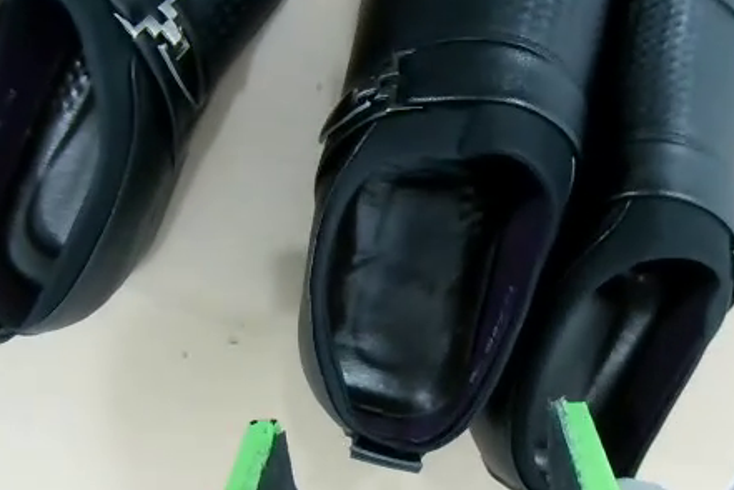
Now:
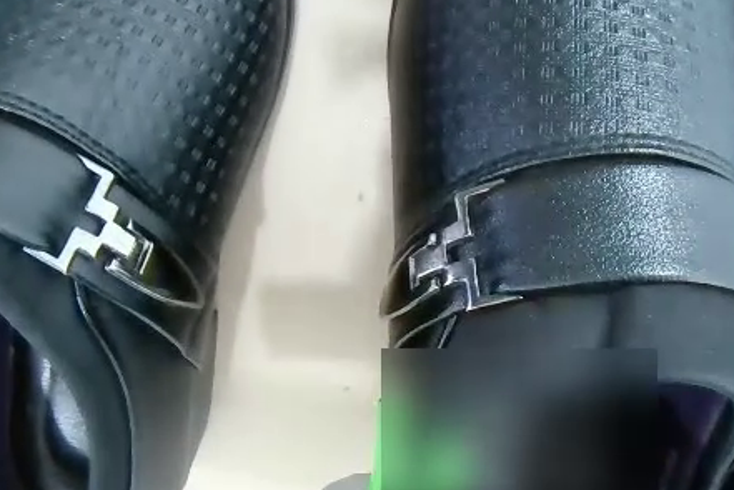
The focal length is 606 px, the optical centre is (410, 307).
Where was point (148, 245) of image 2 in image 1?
[186, 46]
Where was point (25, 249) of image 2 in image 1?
[115, 14]
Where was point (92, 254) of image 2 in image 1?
[153, 34]
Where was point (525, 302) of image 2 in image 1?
[420, 110]
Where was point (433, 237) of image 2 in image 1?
[373, 77]
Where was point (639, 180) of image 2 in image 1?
[506, 56]
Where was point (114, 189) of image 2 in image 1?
[177, 3]
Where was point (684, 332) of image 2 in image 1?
[517, 130]
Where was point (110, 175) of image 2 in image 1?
out of view
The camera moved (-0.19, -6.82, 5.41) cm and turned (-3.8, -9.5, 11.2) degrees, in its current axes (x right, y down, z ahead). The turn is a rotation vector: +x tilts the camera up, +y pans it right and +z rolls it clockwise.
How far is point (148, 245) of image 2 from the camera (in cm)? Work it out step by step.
Same point in image 1: (186, 46)
Lens distortion: too large to triangulate
Depth ≈ 12.2 cm
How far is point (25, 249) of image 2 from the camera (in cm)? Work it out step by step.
Same point in image 1: (115, 14)
Lens distortion: too large to triangulate
Depth ≈ 10.2 cm
